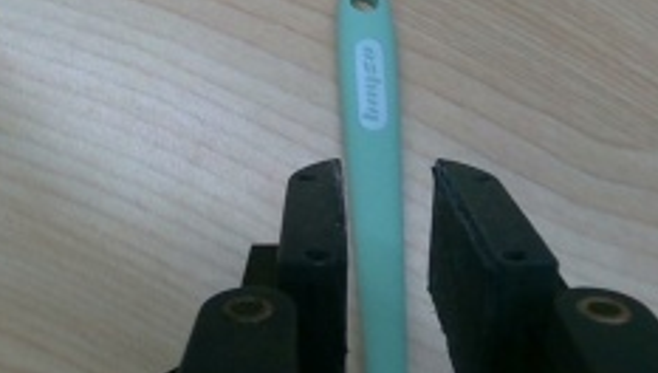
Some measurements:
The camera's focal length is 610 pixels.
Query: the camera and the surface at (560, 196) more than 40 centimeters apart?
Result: No
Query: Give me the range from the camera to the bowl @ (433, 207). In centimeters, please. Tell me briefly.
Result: I don't see any bowl in this image.
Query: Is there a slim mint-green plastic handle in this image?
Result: Yes
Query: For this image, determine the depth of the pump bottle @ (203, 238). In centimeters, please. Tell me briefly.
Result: I don't see a pump bottle.
